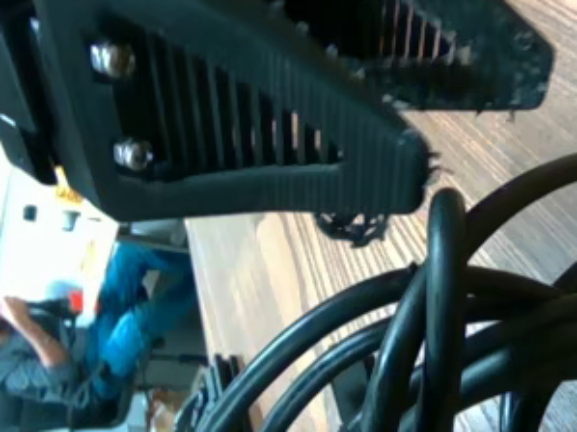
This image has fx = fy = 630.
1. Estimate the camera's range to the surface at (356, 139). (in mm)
101 millimeters
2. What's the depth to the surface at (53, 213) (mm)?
2439 millimeters
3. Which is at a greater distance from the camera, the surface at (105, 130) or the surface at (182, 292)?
the surface at (182, 292)
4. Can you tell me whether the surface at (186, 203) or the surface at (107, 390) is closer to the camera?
the surface at (186, 203)
